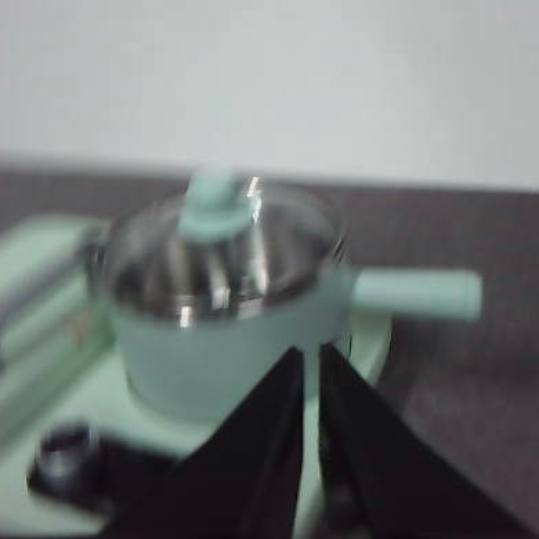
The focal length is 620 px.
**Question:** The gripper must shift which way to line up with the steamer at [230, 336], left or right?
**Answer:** The answer is left.

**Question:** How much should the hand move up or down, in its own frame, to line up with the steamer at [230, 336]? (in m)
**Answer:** Move the gripper 0.110m down.

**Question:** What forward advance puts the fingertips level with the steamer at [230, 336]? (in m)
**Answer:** 0.188m or so.

